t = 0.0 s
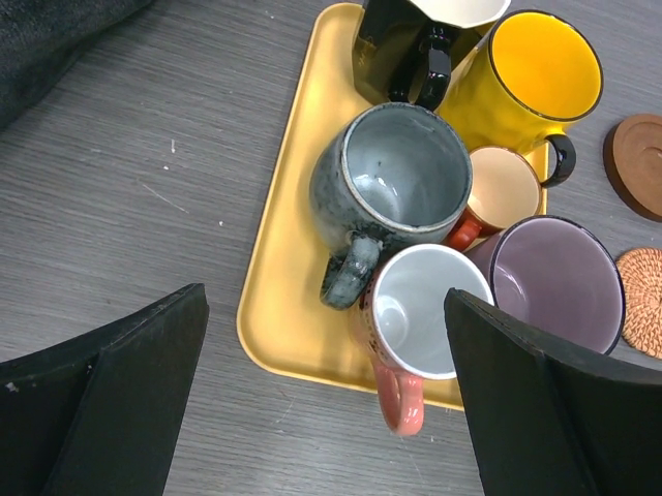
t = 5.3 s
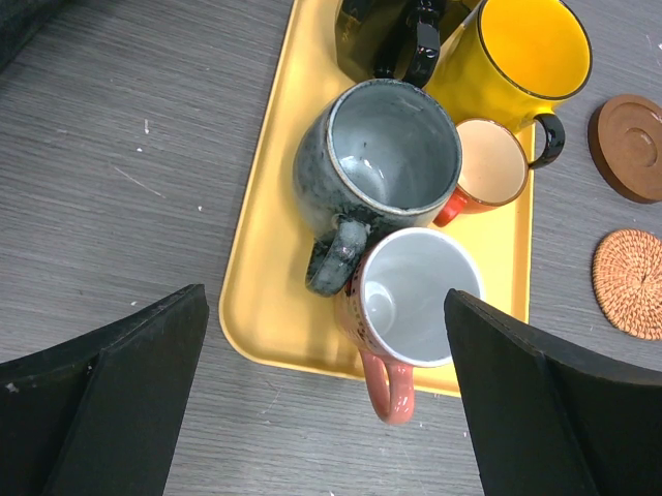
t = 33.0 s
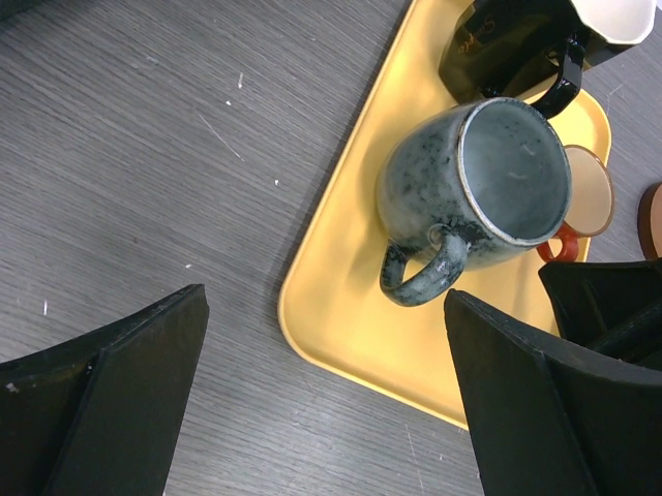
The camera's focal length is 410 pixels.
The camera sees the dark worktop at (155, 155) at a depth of 22.4 cm.
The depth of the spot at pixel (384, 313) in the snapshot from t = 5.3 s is 27.9 cm.
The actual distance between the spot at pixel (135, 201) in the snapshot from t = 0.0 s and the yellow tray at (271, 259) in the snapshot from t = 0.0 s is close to 10.0 cm.
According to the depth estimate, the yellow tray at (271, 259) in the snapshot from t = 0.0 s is 28.3 cm from the camera.
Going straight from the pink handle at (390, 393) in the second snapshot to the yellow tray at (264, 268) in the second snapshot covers 11.5 cm.
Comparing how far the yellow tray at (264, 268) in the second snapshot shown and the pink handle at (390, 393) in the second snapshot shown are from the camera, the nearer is the pink handle.
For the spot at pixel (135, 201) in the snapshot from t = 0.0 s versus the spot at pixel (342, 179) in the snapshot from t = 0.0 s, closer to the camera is the spot at pixel (342, 179) in the snapshot from t = 0.0 s.
